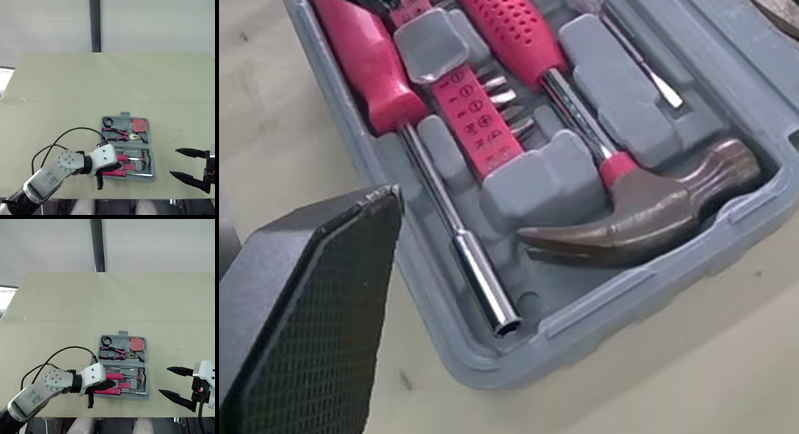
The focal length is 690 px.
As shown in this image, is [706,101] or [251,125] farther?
[251,125]

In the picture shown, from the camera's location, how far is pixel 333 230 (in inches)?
3.22

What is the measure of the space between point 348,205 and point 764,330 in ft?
0.486

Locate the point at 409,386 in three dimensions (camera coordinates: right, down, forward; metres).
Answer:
(-0.030, 0.051, 0.223)

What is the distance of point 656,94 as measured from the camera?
22.4cm

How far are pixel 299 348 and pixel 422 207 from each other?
0.164 meters

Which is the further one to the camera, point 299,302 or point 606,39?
point 606,39

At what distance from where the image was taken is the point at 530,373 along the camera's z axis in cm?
19.4

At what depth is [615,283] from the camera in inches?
7.64

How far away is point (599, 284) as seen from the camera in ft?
0.684

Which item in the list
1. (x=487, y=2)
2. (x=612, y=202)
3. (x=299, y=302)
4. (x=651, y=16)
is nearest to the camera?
(x=299, y=302)

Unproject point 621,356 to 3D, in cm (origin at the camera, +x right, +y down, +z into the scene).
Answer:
(3.3, 4.1, 20.8)

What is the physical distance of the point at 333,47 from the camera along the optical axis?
0.275 meters

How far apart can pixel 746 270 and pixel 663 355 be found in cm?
3.6

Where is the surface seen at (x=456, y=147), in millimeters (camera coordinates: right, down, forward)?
(-18, -24, 237)

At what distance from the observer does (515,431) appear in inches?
8.16

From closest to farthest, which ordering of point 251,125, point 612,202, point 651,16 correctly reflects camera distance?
point 612,202 → point 651,16 → point 251,125

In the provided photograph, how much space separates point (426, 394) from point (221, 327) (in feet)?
0.523

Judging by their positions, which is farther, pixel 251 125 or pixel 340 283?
pixel 251 125

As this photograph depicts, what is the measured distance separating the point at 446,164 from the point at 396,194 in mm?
131

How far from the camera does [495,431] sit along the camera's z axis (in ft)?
0.686

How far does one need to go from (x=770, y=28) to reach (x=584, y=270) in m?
0.103

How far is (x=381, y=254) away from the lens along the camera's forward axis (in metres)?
0.096
